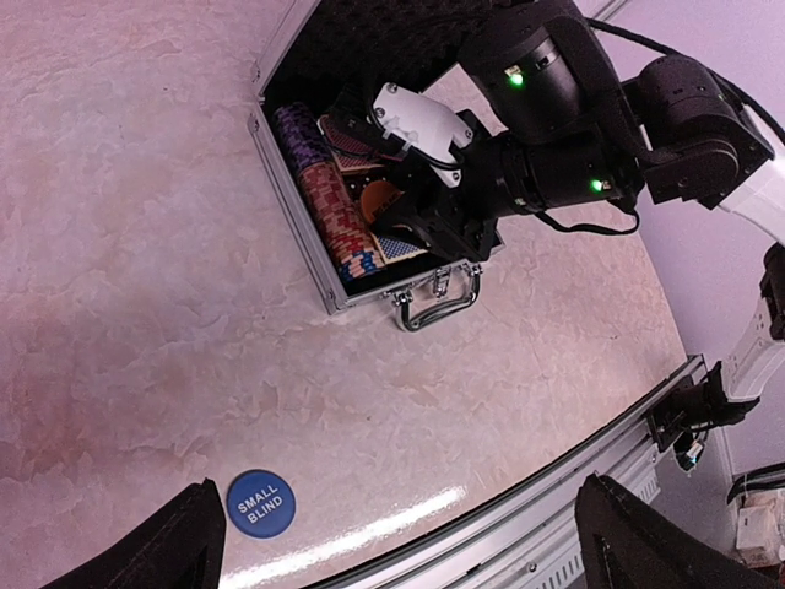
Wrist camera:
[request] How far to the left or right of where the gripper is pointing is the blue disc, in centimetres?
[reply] left by 9.3 cm
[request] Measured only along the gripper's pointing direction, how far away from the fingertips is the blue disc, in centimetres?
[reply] 11.8 cm
